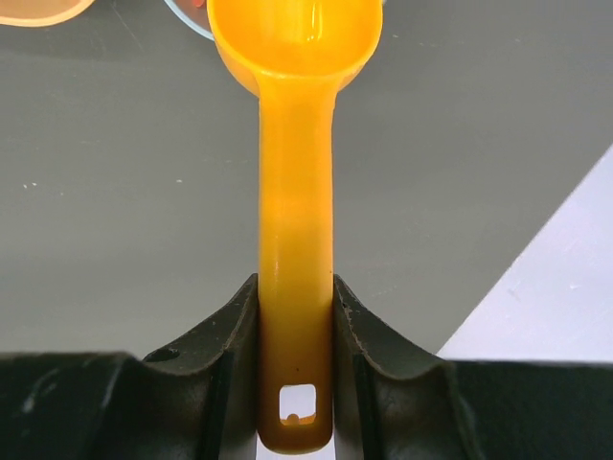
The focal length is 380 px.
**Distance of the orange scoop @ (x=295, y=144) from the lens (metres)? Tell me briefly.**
Approximately 0.109 meters.

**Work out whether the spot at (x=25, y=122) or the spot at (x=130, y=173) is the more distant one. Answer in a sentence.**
That would be the spot at (x=130, y=173).

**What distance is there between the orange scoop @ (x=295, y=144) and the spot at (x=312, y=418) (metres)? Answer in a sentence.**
It comes to 0.076 meters.

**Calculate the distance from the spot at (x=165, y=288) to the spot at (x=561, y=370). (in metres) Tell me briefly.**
About 0.321 meters, straight-line.

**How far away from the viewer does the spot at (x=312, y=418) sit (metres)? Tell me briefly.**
Around 0.101 meters.

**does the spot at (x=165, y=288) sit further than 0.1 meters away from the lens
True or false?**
true

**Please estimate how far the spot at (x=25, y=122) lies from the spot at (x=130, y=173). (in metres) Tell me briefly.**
approx 0.059 meters

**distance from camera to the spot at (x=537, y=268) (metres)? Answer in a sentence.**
The depth is 0.415 meters.

